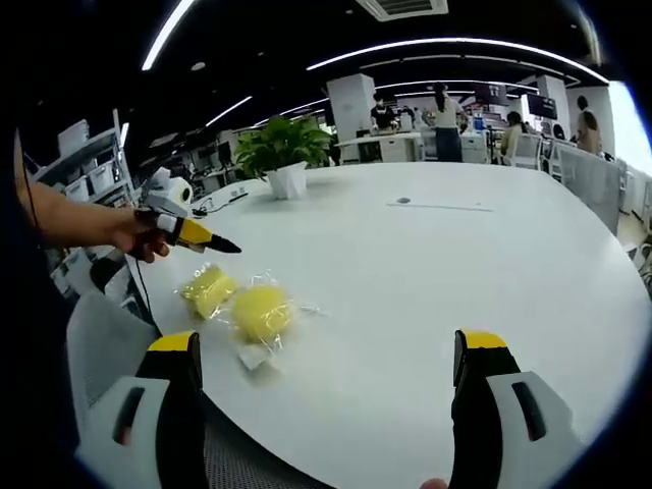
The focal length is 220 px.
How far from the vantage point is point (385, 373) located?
181 millimetres

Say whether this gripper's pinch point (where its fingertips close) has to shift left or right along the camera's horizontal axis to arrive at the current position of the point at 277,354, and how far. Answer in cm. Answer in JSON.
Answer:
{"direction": "left", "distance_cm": 7.2}

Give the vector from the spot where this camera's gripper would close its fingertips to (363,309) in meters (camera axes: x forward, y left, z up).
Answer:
(0.141, -0.036, -0.035)

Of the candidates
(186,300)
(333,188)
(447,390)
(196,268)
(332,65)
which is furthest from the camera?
(332,65)

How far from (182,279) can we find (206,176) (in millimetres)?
5706

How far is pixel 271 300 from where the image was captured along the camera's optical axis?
10.38 inches

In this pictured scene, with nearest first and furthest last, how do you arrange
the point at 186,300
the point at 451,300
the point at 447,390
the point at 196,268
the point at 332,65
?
the point at 447,390, the point at 451,300, the point at 186,300, the point at 196,268, the point at 332,65

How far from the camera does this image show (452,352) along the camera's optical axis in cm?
17.6

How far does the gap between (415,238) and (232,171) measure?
5682 mm

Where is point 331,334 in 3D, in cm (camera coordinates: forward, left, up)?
(24.3, -0.5, -11.4)

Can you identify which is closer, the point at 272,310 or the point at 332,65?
the point at 272,310

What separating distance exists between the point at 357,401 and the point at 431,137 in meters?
3.184

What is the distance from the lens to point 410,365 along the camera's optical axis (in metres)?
0.182

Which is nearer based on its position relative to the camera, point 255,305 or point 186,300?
point 255,305

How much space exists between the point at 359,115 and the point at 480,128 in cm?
306.2

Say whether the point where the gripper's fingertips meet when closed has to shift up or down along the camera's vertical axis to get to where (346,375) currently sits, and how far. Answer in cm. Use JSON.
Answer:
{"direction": "down", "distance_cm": 8.4}

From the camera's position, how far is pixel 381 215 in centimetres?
50.8

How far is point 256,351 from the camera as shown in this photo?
22.8 centimetres

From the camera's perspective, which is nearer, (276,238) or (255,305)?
(255,305)

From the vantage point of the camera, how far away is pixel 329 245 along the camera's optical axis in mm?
436

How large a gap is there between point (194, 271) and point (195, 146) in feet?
20.580

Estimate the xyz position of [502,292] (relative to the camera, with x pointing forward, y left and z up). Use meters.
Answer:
(0.215, -0.240, -0.072)

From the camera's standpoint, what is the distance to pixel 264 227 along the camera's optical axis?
604 millimetres

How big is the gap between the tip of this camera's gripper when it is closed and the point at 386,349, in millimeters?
115

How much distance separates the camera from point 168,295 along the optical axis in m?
0.384

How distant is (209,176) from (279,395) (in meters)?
6.053

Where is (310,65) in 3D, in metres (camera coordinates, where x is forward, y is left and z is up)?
(3.302, 0.351, 3.572)
